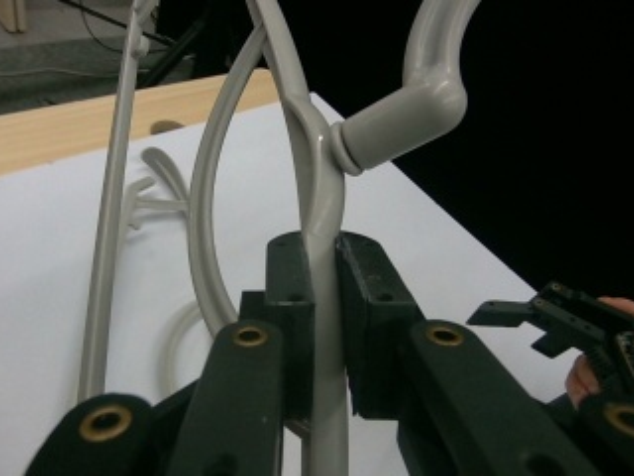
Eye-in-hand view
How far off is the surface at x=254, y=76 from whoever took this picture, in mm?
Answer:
~658 mm
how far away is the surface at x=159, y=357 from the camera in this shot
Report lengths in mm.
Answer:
~320 mm
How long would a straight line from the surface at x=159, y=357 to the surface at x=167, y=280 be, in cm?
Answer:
~7.0 cm
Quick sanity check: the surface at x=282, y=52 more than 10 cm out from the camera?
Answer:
Yes
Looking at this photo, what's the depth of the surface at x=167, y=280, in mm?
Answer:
~362 mm
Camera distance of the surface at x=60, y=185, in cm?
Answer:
~37.4 cm
